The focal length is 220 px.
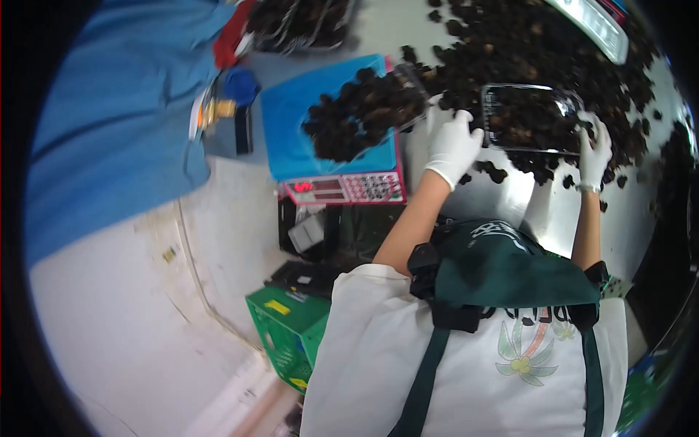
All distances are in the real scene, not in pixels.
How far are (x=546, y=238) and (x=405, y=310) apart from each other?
457 millimetres

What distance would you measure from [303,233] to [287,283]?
58.5 cm

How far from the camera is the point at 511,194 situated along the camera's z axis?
411 millimetres

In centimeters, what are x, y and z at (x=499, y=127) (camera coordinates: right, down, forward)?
(24.4, -17.2, 32.9)

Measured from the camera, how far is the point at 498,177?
40.8 centimetres

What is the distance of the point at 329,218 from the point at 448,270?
1129 mm

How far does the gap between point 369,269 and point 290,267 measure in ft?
2.676

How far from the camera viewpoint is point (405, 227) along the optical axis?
32.1 centimetres

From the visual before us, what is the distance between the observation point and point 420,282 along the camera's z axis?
0.728ft

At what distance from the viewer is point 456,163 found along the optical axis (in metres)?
0.294

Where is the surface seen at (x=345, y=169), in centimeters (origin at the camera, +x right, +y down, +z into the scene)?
(-3.9, -10.4, 43.1)

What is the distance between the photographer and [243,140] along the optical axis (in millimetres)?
591

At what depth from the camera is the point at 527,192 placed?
0.391 meters

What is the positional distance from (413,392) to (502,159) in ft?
1.474

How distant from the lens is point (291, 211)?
5.187ft

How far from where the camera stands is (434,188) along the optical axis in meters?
0.301

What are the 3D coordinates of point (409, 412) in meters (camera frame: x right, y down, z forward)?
(0.034, 0.148, 0.124)
